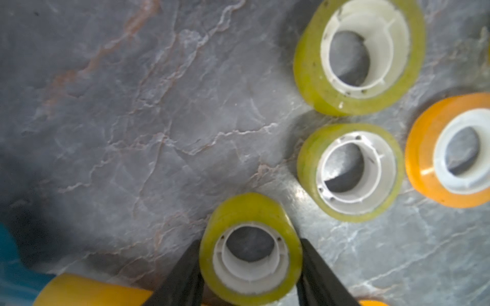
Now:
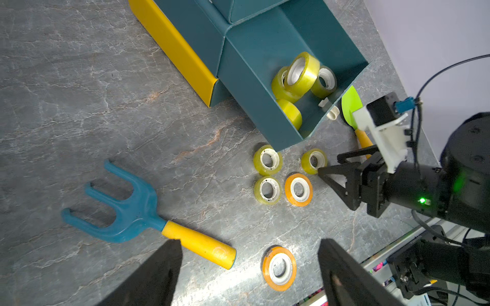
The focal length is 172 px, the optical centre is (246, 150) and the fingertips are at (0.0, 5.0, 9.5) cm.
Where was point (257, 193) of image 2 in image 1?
[308, 184]
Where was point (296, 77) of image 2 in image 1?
out of view
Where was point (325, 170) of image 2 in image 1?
out of view
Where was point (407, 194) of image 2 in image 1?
out of view
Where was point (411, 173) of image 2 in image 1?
out of view
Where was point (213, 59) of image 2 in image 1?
out of view
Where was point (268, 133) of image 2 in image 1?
out of view
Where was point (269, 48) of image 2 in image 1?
out of view
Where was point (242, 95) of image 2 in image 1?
out of view
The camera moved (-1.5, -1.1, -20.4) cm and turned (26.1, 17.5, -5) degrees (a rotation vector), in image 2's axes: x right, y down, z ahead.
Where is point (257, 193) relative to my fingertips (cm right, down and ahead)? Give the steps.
Match in image 1: (308, 184)
Lens distortion: small
With the camera's turn undone = (308, 184) rotated by (-26.1, -17.5, 5) degrees = (252, 280)
Parallax in y = 280 - 193 = 87 px
Pixels from centre = 280 - 150 = 130 px
Depth = (focal length * move down - pixels from centre * move ahead) / parallax = (172 * (-1.1) - 130 * (-20.4)) / 87 = (-189.2 - (-2652)) / 87 = 2462.8 / 87 = 28.3 cm
Right of the camera ~ 1.7 cm
Down from the camera ~ 6.6 cm
From the fingertips = (right, down, depth) - fingertips = (1.7, 6.6, 28.3) - (0.0, 5.0, 9.5) = (1.7, 1.6, 18.8) cm
Is that point where the fingertips would close? no
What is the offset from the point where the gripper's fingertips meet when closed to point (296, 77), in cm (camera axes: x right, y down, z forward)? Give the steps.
Match in image 1: out of view, so can't triangulate
Depth ~ 22.6 cm
Right of the camera ~ 6.5 cm
Down from the camera ~ -8.9 cm
From the fingertips = (right, down, depth) - fingertips = (6.5, -8.9, 22.6) - (0.0, 5.0, 9.5) = (6.5, -13.9, 13.1) cm
Is that point where the fingertips would close? no
